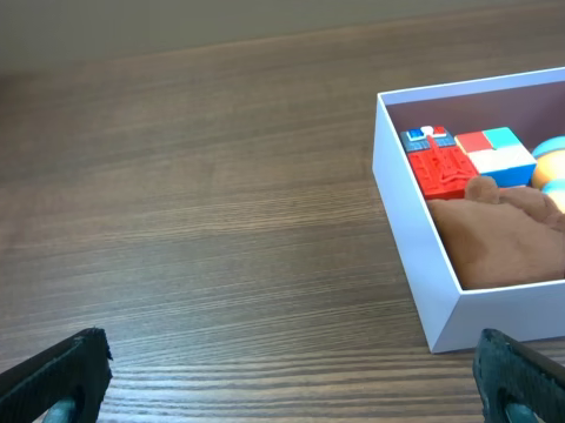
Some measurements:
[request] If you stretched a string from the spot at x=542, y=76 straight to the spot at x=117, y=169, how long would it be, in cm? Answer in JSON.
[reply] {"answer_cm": 43.6}
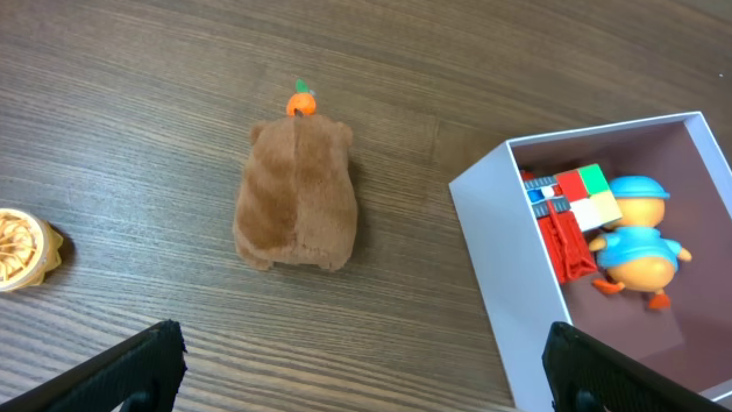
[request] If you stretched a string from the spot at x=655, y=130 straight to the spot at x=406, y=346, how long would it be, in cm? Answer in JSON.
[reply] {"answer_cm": 27.1}
